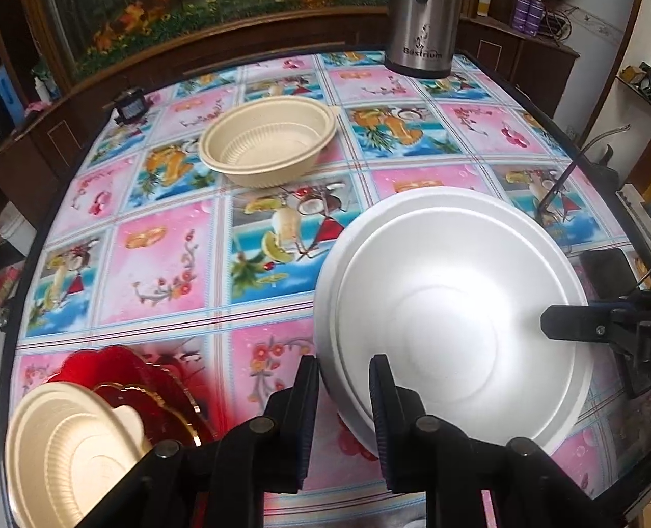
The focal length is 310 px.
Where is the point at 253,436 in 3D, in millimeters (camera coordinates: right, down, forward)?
(-19, 44, 70)

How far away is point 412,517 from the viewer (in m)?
0.15

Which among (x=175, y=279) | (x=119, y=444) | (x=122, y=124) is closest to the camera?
(x=119, y=444)

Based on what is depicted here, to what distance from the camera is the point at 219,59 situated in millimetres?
1011

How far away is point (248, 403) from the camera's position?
201mm

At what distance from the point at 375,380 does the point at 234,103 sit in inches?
18.95

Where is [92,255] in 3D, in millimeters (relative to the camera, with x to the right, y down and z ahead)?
(-271, -14, 291)

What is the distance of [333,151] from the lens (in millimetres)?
343

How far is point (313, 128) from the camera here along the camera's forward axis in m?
0.34

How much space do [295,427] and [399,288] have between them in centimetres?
11.2

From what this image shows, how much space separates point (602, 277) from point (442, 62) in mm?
432

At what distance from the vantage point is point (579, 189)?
305 millimetres

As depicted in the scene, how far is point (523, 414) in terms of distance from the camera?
0.13m

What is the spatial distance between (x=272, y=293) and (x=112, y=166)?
36.4 centimetres

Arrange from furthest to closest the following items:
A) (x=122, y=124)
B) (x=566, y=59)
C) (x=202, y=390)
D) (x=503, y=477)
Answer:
(x=566, y=59) > (x=122, y=124) > (x=202, y=390) > (x=503, y=477)

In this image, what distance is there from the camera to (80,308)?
10.00 inches

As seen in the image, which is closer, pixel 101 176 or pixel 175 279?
pixel 175 279

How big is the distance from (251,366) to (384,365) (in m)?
0.14

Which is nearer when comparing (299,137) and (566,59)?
(299,137)

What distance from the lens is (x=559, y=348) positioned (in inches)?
5.40

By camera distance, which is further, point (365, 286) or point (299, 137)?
point (299, 137)

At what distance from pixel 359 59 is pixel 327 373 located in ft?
1.97

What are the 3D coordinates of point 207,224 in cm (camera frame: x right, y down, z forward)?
(-11.8, -4.1, 29.6)
